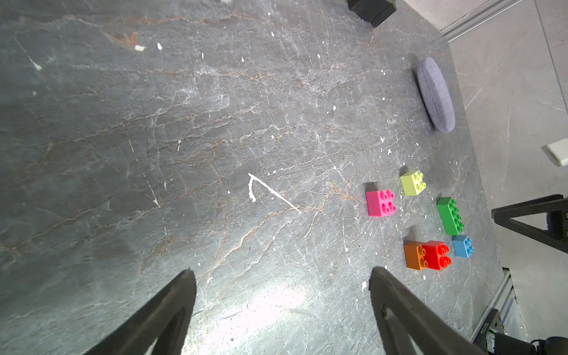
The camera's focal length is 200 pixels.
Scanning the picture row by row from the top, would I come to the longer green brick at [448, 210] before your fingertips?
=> yes
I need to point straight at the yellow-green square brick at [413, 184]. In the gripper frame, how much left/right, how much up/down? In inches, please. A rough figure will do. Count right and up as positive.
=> 8, -3
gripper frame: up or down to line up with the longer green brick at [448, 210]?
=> down
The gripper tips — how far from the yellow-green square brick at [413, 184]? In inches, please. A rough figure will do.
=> 12
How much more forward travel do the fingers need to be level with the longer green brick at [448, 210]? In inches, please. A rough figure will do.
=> 10
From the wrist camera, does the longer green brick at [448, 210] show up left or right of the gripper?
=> right
